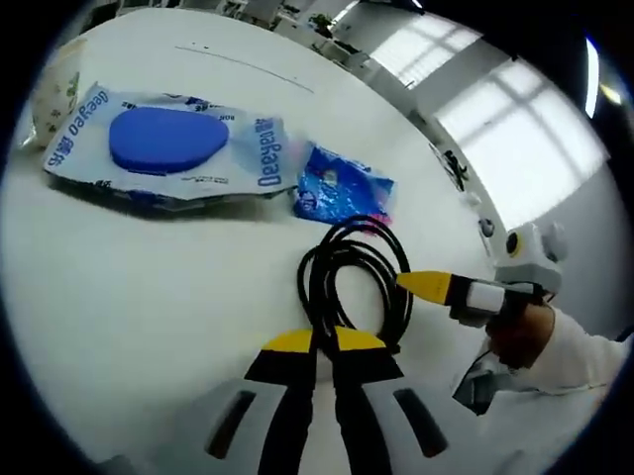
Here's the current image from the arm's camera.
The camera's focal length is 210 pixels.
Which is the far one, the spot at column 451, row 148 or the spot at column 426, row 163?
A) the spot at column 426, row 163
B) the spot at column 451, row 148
B) the spot at column 451, row 148
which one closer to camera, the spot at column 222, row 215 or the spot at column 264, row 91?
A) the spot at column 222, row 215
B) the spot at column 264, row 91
A) the spot at column 222, row 215
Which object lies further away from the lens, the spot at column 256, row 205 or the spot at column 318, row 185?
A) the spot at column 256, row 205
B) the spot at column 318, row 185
B) the spot at column 318, row 185
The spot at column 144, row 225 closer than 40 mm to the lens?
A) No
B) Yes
A) No
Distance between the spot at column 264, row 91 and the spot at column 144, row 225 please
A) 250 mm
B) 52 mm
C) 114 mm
A) 250 mm
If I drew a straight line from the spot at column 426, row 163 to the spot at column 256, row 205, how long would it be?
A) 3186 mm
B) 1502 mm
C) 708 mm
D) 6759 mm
C) 708 mm
